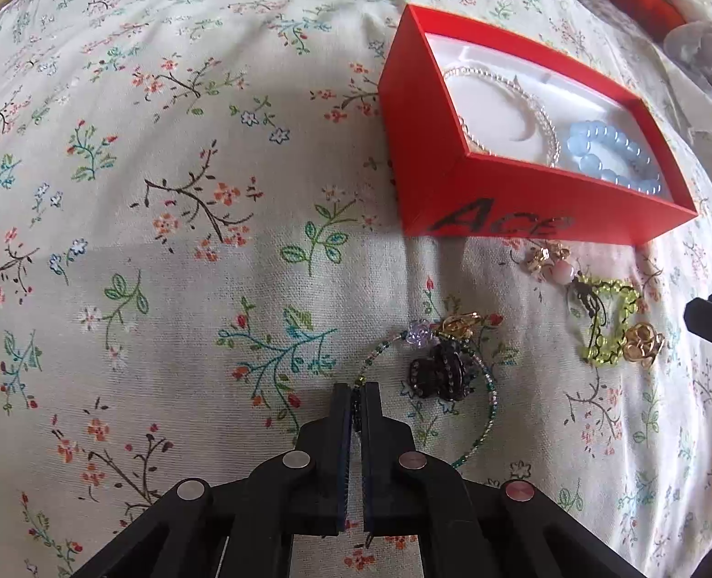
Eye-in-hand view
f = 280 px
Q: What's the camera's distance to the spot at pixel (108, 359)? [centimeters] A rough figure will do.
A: ~11 cm
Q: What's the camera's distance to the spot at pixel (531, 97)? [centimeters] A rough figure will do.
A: ~13 cm
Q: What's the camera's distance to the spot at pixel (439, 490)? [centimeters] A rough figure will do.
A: ~6 cm
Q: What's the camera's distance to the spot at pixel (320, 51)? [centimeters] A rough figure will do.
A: ~17 cm
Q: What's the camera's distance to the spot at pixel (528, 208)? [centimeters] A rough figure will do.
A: ~12 cm
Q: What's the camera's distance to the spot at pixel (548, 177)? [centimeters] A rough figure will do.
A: ~10 cm
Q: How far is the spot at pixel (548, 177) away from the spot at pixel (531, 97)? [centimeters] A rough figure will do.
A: ~7 cm
